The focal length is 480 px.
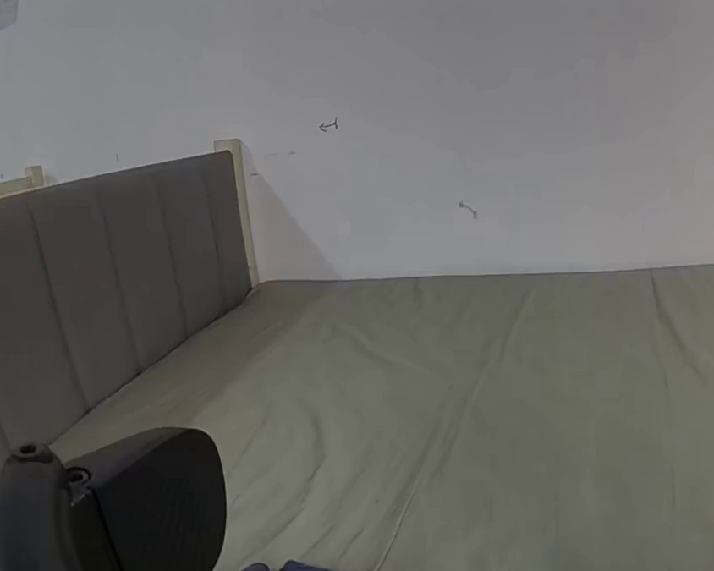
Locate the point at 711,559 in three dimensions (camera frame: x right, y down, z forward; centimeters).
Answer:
(29.0, 26.6, 30.8)

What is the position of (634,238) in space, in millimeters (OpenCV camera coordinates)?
(656, -101, 1011)

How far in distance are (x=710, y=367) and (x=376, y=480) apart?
0.504m

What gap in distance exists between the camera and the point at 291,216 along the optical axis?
4.127 ft

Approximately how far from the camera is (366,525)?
46.8cm

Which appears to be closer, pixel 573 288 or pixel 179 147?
pixel 573 288

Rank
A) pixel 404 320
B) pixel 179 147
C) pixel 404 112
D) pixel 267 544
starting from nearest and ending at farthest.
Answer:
pixel 267 544 → pixel 404 320 → pixel 404 112 → pixel 179 147

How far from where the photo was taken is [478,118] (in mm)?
1033

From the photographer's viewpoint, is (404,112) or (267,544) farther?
(404,112)

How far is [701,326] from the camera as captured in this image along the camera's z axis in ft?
2.275

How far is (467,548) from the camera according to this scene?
415 mm

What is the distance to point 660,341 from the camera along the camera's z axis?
2.242 feet

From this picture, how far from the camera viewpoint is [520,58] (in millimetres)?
956

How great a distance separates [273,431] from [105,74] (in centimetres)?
123.2

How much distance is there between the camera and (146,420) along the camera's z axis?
2.322 ft

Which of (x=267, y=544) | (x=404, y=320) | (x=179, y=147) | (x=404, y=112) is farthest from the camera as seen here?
(x=179, y=147)

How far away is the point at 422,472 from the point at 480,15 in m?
0.948

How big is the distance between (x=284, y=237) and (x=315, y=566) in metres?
0.959

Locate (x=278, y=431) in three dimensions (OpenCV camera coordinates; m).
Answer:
(-0.113, 0.200, 0.652)

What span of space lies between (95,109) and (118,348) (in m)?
0.916

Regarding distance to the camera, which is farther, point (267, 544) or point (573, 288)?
point (573, 288)

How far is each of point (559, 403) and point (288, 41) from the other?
3.357 ft

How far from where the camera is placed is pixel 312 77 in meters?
1.119
